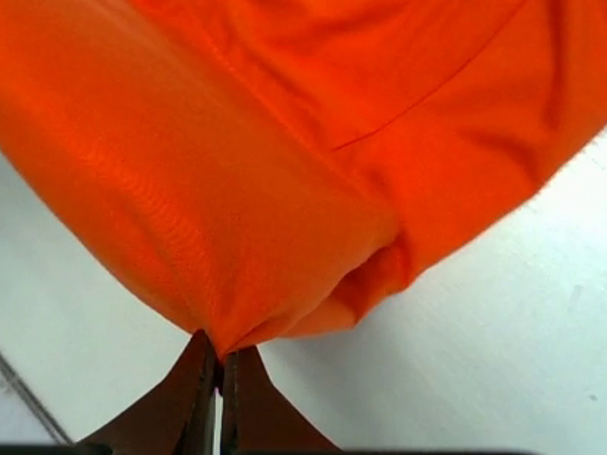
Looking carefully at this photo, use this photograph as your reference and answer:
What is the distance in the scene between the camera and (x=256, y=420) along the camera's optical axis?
0.277 feet

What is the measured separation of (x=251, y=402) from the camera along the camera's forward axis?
0.09 meters

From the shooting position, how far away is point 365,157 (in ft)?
0.99

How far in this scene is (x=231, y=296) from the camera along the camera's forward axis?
13.4 centimetres

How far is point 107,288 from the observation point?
35.6cm

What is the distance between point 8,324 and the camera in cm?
37.9

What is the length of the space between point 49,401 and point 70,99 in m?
0.30

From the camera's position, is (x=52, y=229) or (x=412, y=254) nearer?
(x=412, y=254)

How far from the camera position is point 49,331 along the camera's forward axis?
0.37 m

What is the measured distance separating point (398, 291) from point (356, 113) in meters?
0.09

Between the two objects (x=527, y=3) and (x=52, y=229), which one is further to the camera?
(x=52, y=229)

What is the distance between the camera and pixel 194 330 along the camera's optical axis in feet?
0.45

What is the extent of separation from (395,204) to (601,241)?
9.6cm

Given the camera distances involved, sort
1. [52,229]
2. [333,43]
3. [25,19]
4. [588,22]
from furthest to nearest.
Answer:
[52,229] > [333,43] > [588,22] > [25,19]

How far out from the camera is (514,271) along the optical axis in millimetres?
291

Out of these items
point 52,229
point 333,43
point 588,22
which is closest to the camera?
point 588,22

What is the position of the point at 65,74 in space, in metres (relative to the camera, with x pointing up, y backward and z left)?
(0.038, -0.142, 0.059)

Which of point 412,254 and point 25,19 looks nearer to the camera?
point 25,19

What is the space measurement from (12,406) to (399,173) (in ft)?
0.98

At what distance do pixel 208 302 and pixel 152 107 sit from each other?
0.06 metres

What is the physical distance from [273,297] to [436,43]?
203 millimetres

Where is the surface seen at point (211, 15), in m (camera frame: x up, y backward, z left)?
(0.119, -0.333, 0.052)

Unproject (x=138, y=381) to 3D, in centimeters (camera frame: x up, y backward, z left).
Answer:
(-9.7, -34.9, 10.4)
